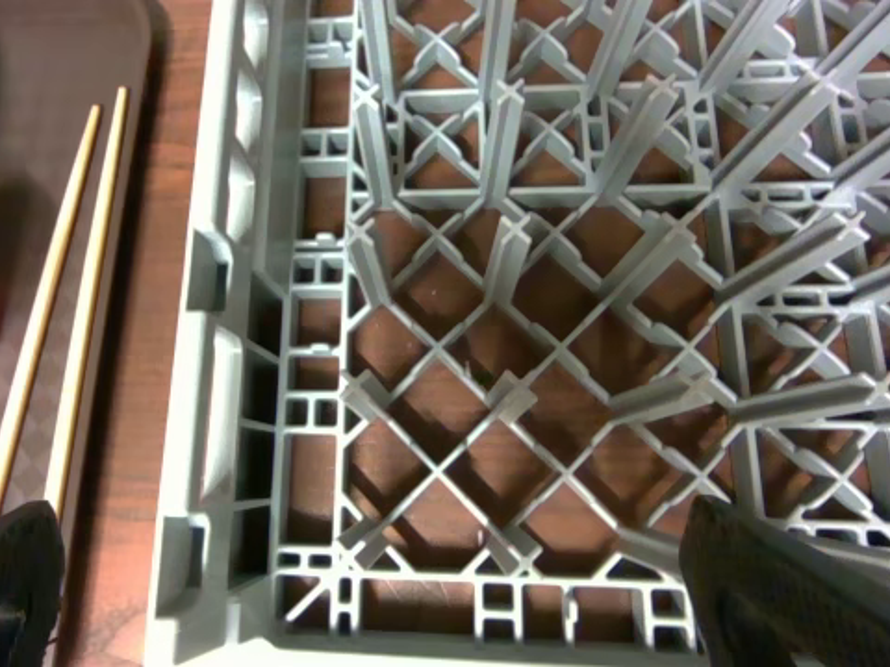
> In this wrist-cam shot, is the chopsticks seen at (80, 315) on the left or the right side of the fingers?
left
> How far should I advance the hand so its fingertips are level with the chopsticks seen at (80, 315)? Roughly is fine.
204 mm
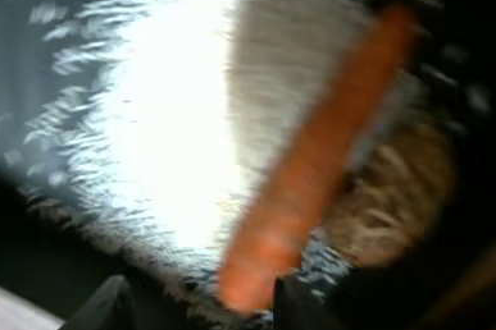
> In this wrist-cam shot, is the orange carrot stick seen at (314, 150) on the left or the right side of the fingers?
right
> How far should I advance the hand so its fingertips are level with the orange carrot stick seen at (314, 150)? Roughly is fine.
80 mm
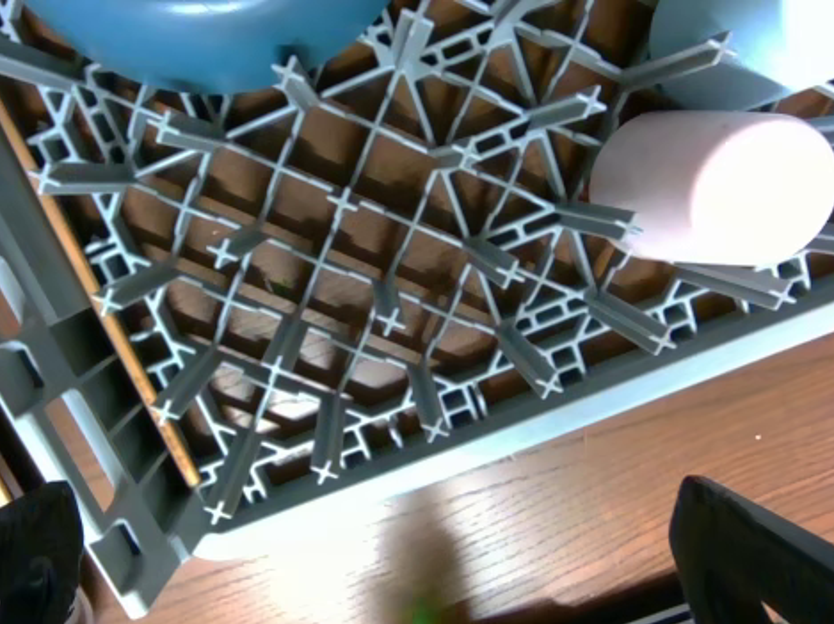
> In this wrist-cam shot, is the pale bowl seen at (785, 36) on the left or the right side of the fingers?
right
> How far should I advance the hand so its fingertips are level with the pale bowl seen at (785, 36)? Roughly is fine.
166 mm
